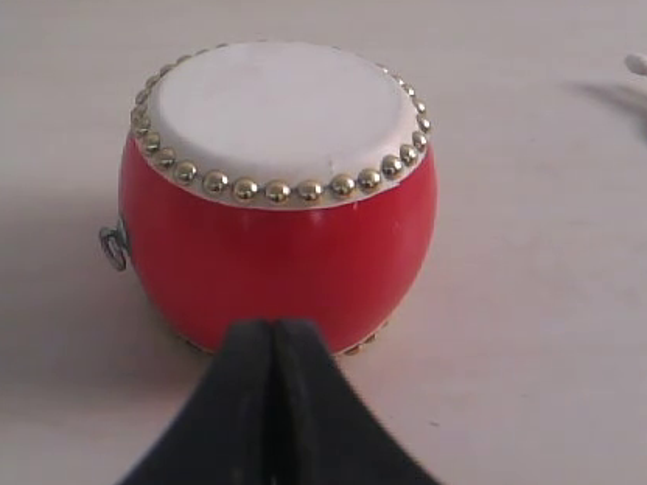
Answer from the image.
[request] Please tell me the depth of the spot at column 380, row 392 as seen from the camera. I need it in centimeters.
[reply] Around 33.8 centimetres.
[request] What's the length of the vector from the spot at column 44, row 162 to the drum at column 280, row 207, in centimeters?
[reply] approx 23.1 centimetres
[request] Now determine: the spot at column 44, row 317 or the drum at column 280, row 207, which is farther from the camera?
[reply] The spot at column 44, row 317 is farther.
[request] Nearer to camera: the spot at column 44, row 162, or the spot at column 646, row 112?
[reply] Looks like the spot at column 44, row 162.
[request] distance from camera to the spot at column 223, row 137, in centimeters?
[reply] I'd say 28.5 centimetres.
